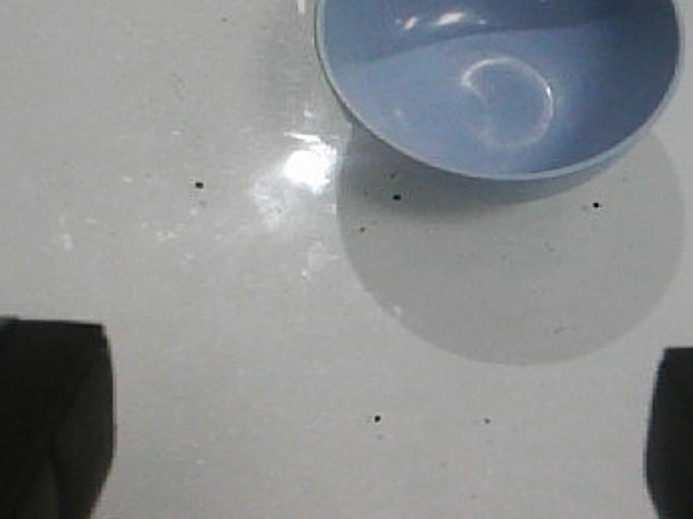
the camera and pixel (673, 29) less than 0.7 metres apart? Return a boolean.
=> true
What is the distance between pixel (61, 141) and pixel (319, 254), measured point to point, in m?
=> 0.117 metres
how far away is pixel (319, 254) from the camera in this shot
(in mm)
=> 377 millimetres
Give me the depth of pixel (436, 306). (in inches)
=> 14.4 inches
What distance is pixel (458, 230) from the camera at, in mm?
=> 380 millimetres
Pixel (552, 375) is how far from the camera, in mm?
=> 353 millimetres
